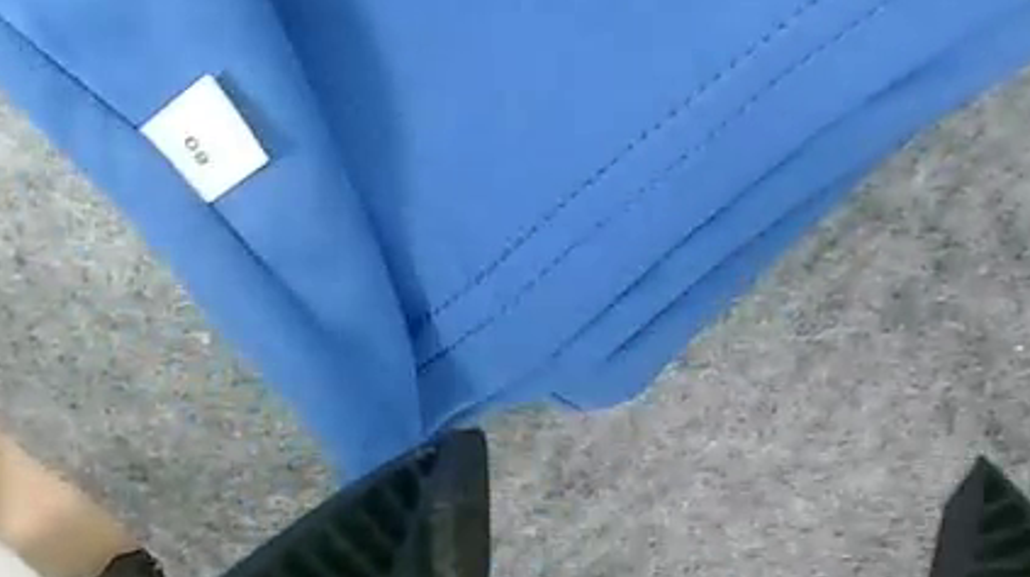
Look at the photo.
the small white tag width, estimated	0.6 inches.
